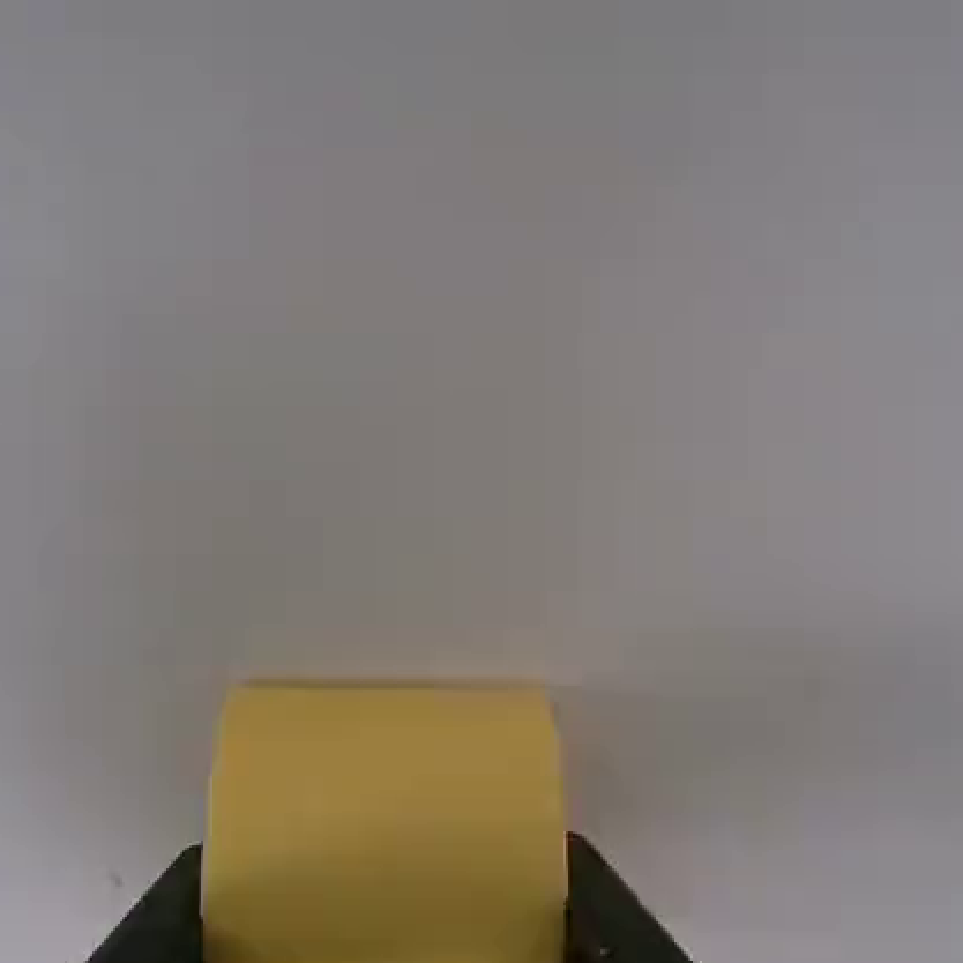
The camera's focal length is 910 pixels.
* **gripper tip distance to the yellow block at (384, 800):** 2.0 centimeters
